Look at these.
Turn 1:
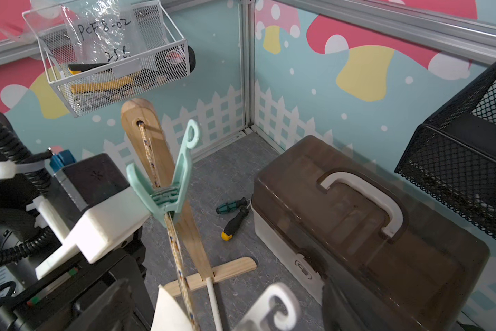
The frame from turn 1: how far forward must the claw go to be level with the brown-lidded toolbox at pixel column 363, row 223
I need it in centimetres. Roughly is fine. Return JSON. {"value_cm": 22}
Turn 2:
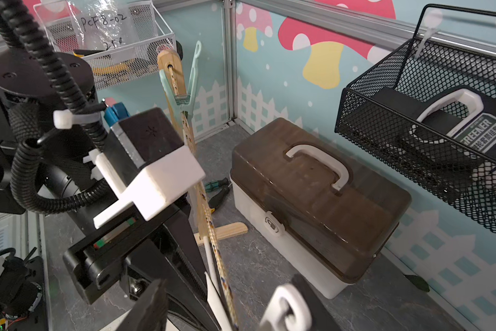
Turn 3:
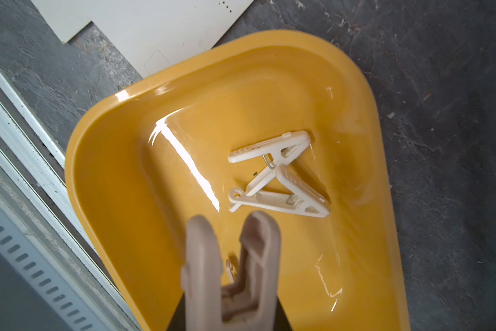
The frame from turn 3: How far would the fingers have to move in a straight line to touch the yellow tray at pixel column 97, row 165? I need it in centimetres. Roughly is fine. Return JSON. {"value_cm": 10}
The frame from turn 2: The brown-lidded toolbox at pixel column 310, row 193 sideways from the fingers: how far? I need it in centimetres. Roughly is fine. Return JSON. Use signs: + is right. {"right_cm": 16}
